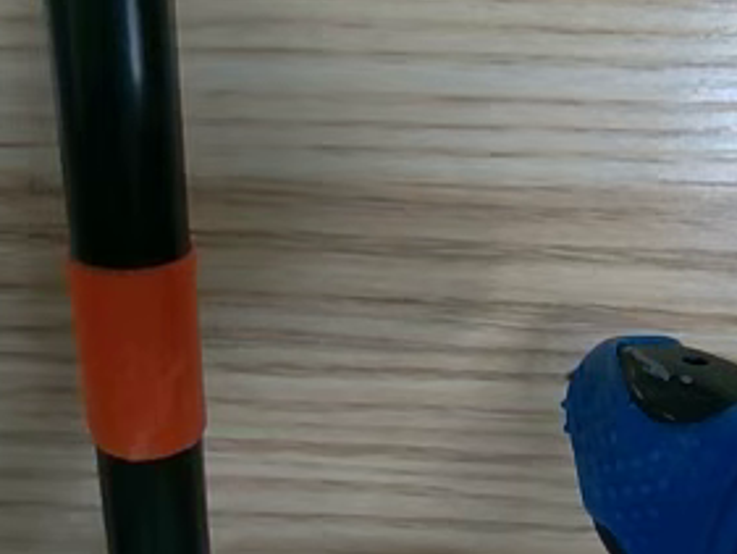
- depth at point (452, 510): 16 centimeters.
- depth at the black charging rod at (111, 53): 9 centimeters.
- point (253, 418) range from camera: 14 centimeters.
- distance camera to point (368, 510): 16 centimeters.
- depth of point (517, 295): 14 centimeters.
- point (310, 116) distance to camera: 12 centimeters.
- point (470, 536)-point (672, 206) closer to camera: Point (672, 206).
